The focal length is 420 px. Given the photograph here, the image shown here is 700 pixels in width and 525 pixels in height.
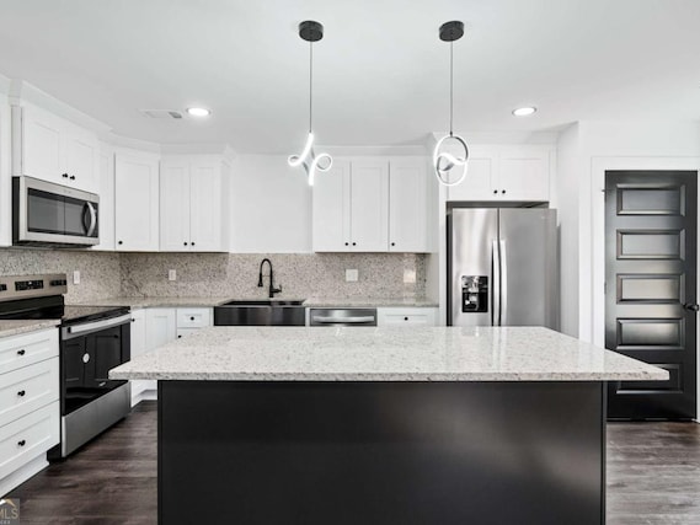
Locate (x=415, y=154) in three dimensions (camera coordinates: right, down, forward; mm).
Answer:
(646, -1082, 4226)

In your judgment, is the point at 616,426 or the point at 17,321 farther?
the point at 616,426

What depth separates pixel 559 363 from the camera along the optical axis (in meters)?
1.57

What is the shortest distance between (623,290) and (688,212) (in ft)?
2.76

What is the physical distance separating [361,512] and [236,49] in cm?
229

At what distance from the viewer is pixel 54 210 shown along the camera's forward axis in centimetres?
295

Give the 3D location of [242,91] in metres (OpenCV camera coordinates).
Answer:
(-0.73, -1.16, 2.82)

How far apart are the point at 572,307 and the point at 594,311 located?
0.16 meters

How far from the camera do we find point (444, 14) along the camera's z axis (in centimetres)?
197

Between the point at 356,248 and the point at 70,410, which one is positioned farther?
the point at 356,248

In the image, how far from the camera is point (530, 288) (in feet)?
11.7

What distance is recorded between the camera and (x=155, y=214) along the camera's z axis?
13.3ft

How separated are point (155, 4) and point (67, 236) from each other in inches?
79.6

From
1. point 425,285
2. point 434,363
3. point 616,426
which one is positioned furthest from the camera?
point 425,285

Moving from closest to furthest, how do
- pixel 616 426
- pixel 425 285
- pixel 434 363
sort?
pixel 434 363
pixel 616 426
pixel 425 285

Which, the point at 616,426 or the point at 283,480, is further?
the point at 616,426

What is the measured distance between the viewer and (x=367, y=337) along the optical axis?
2069mm

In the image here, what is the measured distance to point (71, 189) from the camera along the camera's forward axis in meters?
3.17

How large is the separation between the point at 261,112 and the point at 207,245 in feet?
4.99

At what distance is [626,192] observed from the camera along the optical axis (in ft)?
11.8

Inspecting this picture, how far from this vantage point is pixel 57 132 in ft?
9.87

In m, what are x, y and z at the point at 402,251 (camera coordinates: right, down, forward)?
(0.52, -0.11, 4.18)

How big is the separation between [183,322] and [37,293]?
115 cm
